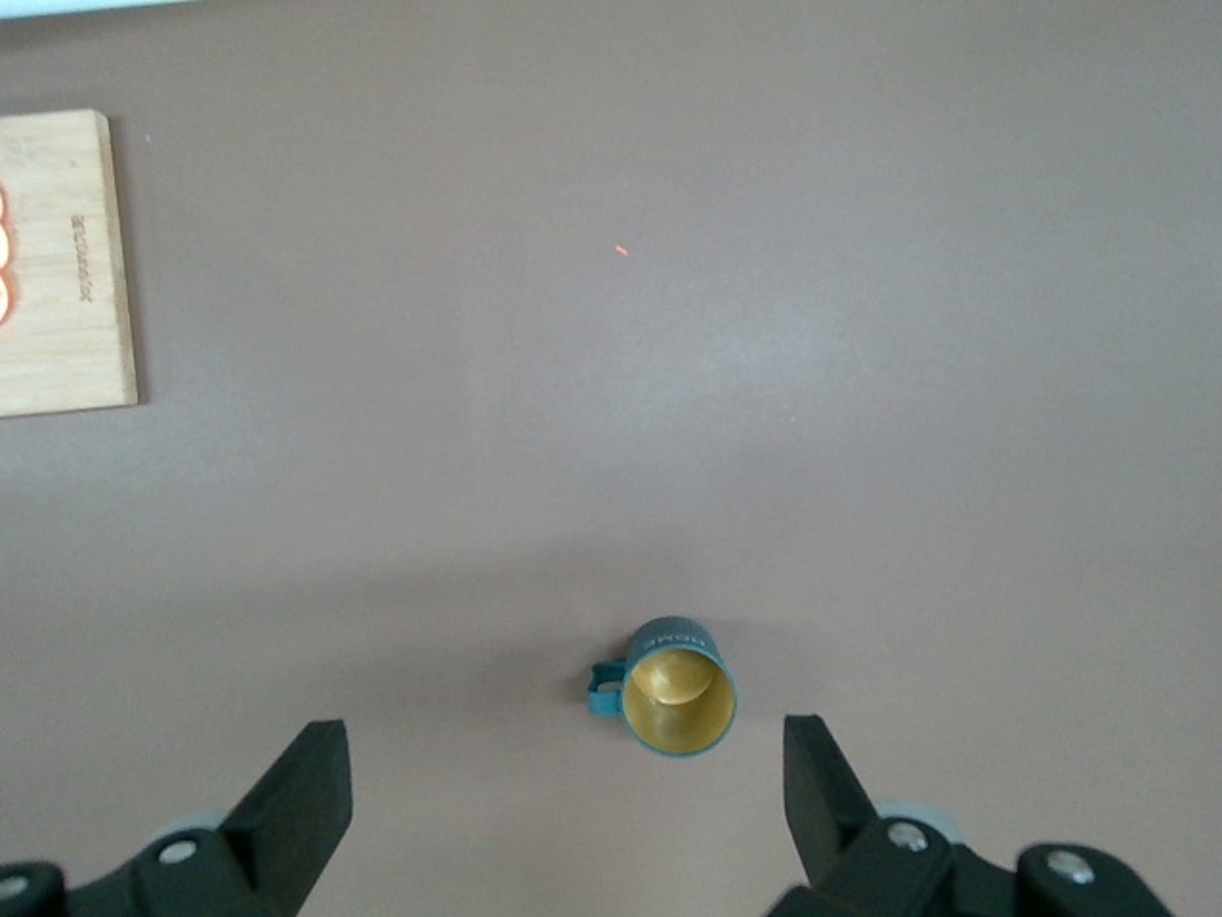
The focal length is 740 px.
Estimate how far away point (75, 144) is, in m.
0.592
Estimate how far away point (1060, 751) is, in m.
0.611
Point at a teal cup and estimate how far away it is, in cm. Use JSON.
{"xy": [673, 692], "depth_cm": 59.5}
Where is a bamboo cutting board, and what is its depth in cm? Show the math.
Location: (65, 329)
Opposite edges: (42, 116), (69, 409)
Size in the image = √((69 − 42)² + (409 − 116)²) = 294 px
Physical size ≈ 23.6 cm
Distance = focal length × physical size ÷ size in the image = 740 × 23.6 ÷ 294 = 59.4 cm
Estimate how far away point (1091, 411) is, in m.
0.598
